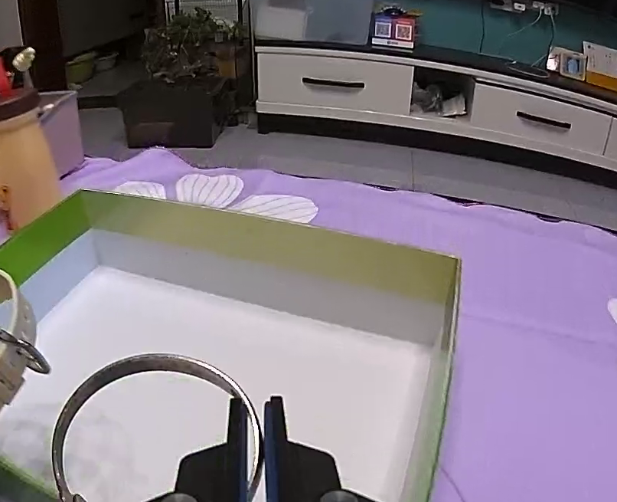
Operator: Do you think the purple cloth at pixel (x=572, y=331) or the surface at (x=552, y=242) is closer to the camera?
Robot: the purple cloth at pixel (x=572, y=331)
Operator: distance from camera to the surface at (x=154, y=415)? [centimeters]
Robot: roughly 24.4 centimeters
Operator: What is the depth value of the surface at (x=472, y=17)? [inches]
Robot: roughly 68.9 inches
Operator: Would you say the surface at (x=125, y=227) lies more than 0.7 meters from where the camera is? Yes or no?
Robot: no
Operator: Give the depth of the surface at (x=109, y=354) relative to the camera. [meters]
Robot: roughly 0.281 meters
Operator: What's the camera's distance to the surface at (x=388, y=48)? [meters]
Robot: roughly 1.666 meters
